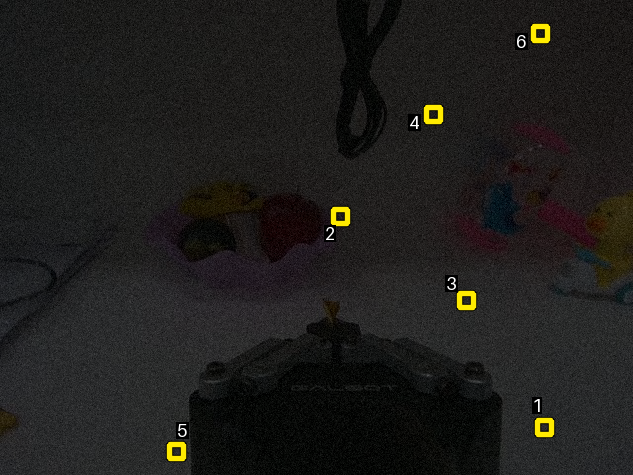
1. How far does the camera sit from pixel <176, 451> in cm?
23.9 cm
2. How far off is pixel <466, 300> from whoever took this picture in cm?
42.1 cm
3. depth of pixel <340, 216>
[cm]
58.1 cm
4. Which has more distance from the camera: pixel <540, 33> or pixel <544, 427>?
pixel <540, 33>
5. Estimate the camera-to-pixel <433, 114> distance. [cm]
53.8 cm
